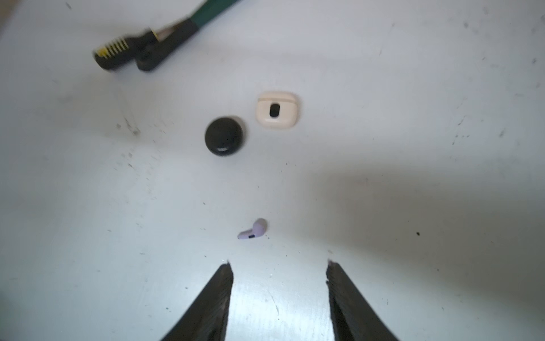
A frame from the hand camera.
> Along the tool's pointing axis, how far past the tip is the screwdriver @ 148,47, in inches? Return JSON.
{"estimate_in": 11.2}
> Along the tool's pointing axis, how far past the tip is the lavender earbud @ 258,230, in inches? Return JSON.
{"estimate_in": 4.3}
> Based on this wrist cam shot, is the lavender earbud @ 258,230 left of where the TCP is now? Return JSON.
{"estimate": true}
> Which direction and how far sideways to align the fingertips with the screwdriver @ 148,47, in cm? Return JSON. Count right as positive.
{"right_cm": -20.0}
